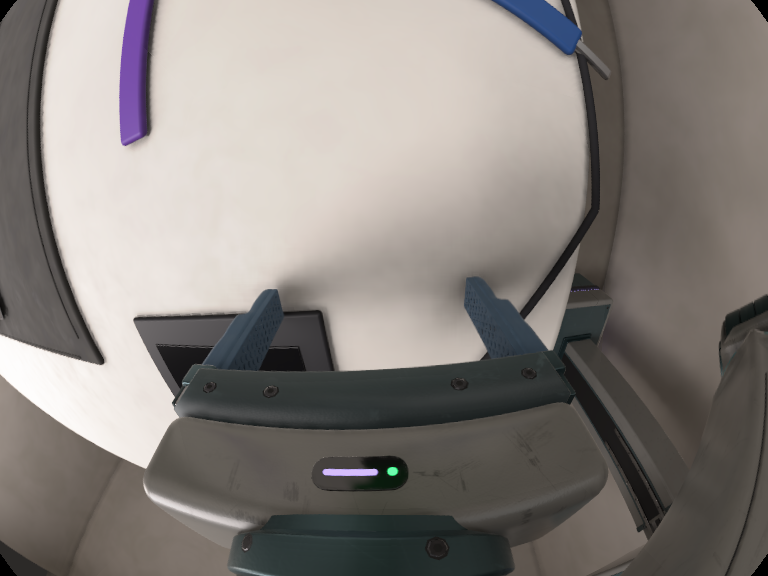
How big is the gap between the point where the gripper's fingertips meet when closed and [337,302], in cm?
2.4

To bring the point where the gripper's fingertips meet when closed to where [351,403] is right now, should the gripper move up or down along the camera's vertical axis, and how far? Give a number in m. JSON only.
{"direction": "down", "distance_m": 0.023}

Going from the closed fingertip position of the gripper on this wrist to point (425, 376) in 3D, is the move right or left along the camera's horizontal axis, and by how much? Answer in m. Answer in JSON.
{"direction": "right", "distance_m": 0.018}

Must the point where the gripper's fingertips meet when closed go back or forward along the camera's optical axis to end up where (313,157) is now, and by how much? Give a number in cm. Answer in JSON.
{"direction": "back", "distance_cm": 2.9}

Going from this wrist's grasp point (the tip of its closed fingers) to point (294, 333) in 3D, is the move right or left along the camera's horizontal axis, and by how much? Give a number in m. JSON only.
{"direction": "left", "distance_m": 0.051}

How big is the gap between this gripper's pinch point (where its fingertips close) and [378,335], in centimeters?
3.3

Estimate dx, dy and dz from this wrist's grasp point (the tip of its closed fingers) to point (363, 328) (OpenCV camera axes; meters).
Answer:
(-0.006, 0.021, 0.018)

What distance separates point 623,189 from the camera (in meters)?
0.805

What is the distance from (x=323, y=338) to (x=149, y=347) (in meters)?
0.170

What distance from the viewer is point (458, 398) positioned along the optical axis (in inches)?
2.53

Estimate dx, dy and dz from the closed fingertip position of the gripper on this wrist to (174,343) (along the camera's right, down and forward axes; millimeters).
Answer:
(-164, 39, 18)

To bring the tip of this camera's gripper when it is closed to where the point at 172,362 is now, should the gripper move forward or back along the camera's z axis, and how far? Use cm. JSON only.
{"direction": "forward", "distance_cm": 2.6}

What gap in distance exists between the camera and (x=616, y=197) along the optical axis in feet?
2.743

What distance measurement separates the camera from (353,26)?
4.01 inches

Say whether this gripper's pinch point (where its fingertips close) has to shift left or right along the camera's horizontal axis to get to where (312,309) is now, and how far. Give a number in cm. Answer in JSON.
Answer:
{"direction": "left", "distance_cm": 3.8}

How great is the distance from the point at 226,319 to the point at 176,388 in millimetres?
123

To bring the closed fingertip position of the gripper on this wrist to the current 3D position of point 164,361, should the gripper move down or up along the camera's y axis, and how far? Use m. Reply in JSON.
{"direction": "down", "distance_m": 0.059}

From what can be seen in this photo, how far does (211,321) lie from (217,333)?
1.0 cm

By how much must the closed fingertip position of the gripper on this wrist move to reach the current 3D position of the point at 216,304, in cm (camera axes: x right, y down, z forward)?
(-11.0, 0.6, 0.9)

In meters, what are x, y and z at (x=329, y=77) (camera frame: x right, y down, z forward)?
(-0.028, -0.109, 0.115)
